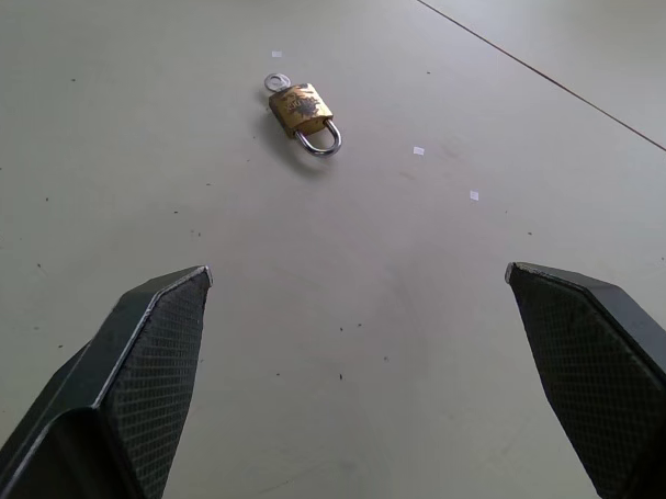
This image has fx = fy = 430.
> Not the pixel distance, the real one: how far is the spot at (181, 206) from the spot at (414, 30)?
7.1 inches
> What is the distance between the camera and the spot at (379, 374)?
5.6 inches
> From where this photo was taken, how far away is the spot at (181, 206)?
6.6 inches
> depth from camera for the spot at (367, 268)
6.6 inches
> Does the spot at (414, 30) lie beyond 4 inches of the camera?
yes
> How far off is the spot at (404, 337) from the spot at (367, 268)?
1.2 inches
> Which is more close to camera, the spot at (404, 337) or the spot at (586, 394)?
the spot at (586, 394)
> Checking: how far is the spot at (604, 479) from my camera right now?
2.7 inches
